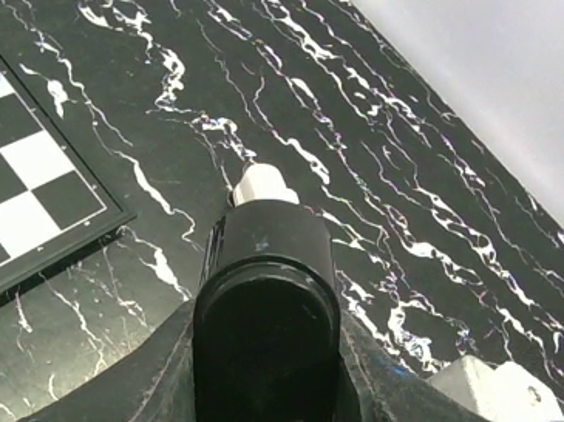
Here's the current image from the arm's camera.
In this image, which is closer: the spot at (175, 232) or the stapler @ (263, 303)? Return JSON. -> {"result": "stapler @ (263, 303)"}
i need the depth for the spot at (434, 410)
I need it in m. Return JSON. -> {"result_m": 0.082}
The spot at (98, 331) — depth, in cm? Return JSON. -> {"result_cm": 39.1}
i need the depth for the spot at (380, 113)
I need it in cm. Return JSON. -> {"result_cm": 61.4}
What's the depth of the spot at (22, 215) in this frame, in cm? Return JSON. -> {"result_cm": 38.5}
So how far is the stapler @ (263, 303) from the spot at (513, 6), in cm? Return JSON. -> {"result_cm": 59.9}
